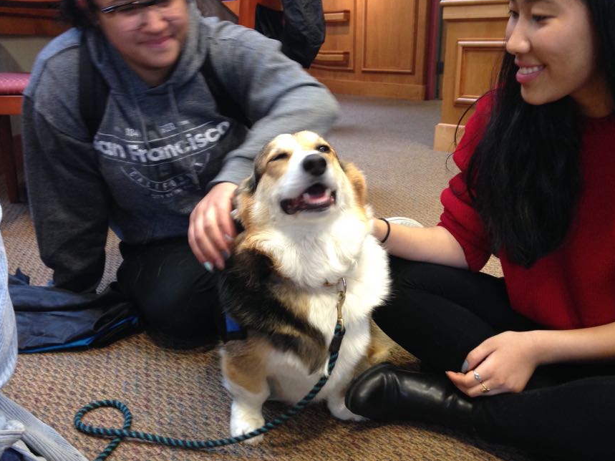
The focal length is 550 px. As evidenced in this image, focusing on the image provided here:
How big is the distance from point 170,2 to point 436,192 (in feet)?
5.06

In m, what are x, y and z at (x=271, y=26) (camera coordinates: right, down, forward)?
(-0.14, -0.80, 2.15)

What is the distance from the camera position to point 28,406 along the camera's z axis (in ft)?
3.73

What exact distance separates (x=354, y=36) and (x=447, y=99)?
2670 millimetres

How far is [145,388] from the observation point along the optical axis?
3.96 ft

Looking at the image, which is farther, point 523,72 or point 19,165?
point 19,165

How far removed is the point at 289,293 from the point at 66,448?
0.43 m

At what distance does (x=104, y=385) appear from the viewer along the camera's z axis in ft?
3.99

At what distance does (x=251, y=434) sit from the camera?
3.28 ft

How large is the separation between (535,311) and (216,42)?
88 centimetres

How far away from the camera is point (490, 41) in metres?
2.83

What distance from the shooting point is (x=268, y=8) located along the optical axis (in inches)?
83.5

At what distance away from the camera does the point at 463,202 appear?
1.15 metres

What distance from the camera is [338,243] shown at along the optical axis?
1010 mm

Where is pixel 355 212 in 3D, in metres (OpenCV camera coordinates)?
(0.09, -0.03, 1.04)

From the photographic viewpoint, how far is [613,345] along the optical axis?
90 centimetres

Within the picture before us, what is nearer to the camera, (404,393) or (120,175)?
(404,393)

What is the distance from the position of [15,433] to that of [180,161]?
794mm

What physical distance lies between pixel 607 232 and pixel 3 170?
7.86 feet

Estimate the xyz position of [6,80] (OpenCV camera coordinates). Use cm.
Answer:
(-114, -57, 211)

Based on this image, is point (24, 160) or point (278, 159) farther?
point (24, 160)

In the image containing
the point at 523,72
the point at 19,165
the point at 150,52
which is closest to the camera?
the point at 523,72

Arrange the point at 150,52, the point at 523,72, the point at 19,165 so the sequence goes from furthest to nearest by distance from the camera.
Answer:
1. the point at 19,165
2. the point at 150,52
3. the point at 523,72
